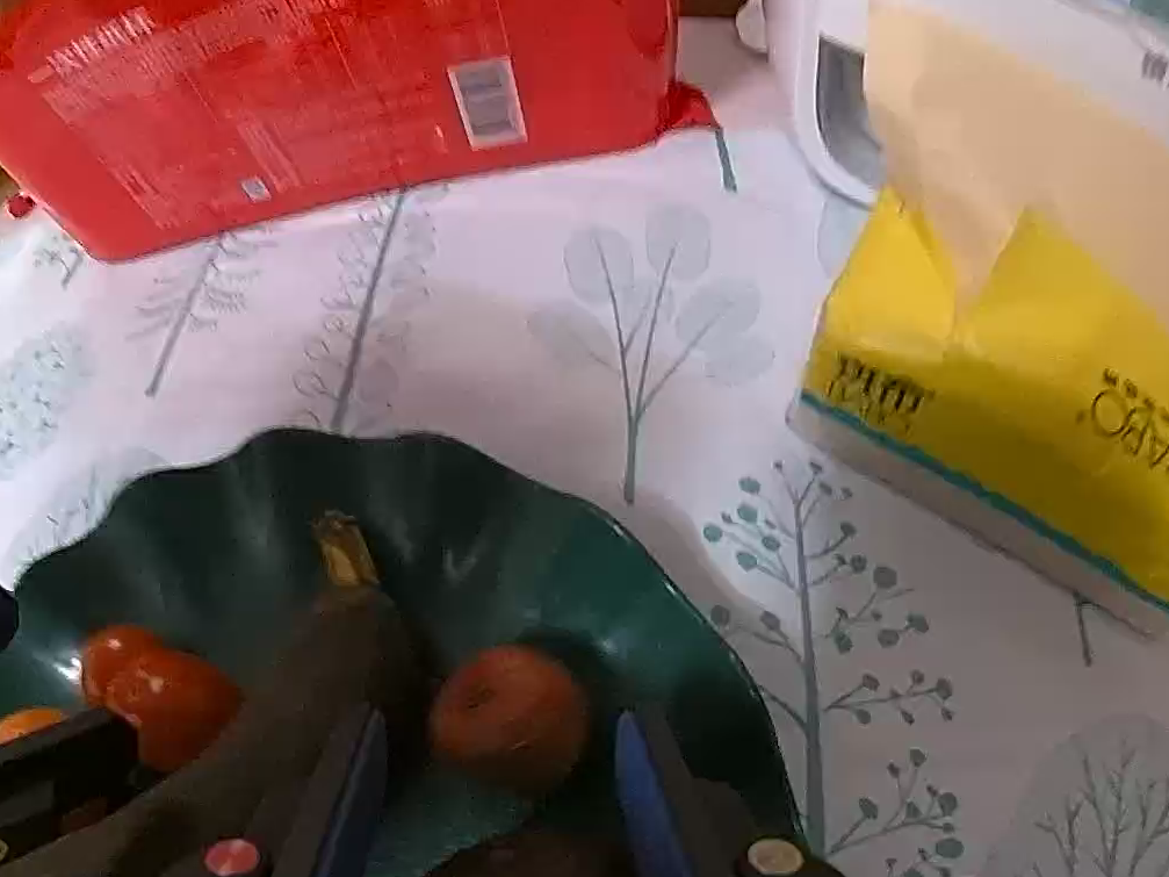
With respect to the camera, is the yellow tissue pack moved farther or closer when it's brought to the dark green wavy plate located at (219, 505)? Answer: farther
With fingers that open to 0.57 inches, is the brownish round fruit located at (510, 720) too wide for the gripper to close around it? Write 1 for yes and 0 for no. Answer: 1
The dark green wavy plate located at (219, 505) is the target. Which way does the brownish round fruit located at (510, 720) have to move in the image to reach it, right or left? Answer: left
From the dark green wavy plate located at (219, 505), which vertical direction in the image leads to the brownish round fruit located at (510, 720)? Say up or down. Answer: down
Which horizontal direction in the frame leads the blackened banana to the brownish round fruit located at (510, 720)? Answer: right
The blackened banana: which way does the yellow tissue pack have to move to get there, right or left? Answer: left
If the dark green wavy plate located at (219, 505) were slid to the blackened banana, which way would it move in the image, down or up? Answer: down
